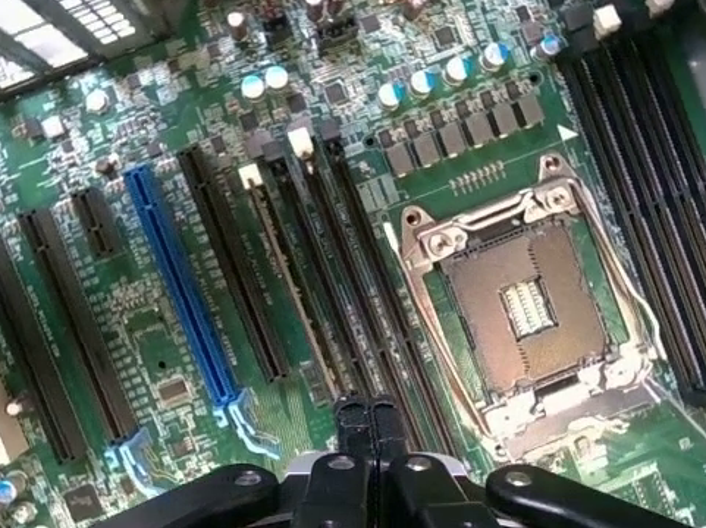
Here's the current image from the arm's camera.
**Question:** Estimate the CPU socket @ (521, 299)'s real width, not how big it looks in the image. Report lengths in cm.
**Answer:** 7.7 centimeters

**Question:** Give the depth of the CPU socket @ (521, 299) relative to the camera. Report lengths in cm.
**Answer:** 21.6 centimeters

